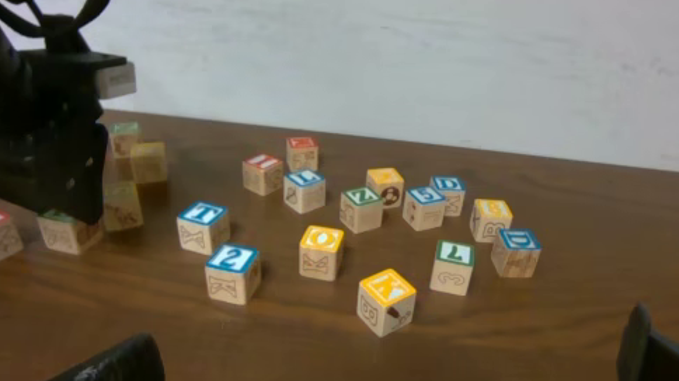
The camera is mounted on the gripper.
Please report the left/right offset of the big red-framed cube at (261, 168) from the gripper. Tell me briefly.

4.9 inches left, approximately.

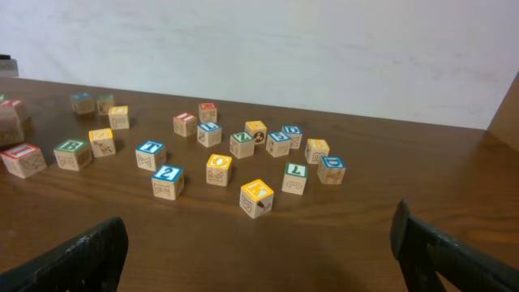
Please report the left/right offset of the block at (22, 158) from the gripper. Tell me briefly.

11.6 inches left, approximately.

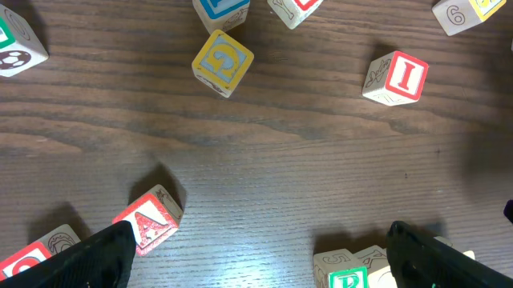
Please report the left/right offset of the big red-framed cube at (34, 253) from the gripper. Tell me briefly.

5.1 inches left, approximately.

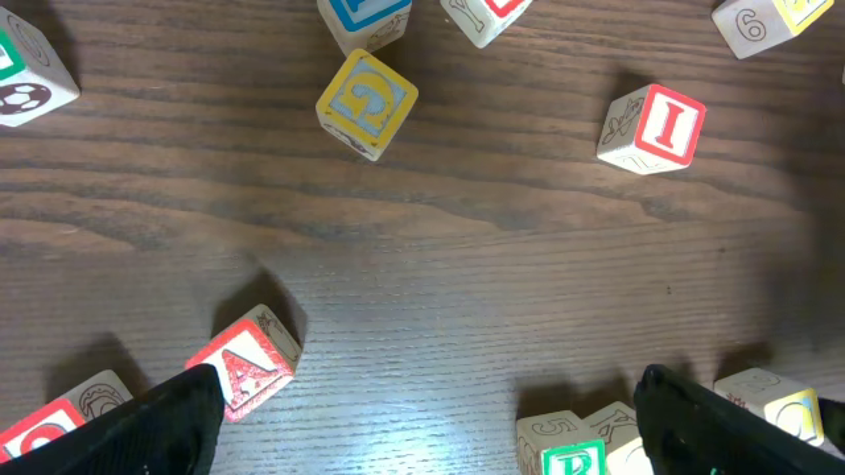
Please report the left/right offset of the big red-framed cube at (57, 417) from the gripper. Tell me briefly.

5.1 inches left, approximately.

